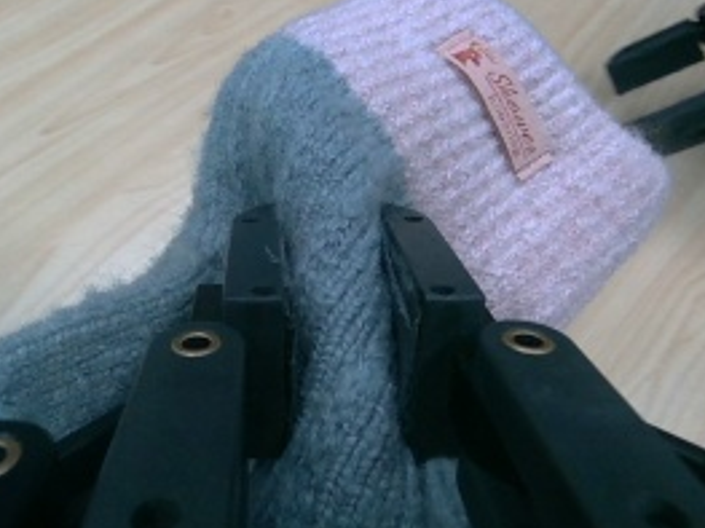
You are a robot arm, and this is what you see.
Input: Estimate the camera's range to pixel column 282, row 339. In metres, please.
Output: 0.081 metres
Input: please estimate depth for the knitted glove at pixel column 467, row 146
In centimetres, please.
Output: 11.6 centimetres
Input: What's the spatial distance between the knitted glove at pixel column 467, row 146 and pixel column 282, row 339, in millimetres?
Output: 58 millimetres
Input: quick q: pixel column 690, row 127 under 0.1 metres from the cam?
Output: No
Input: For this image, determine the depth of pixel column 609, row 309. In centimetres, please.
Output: 27.2 centimetres
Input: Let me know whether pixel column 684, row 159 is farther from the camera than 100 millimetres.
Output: Yes
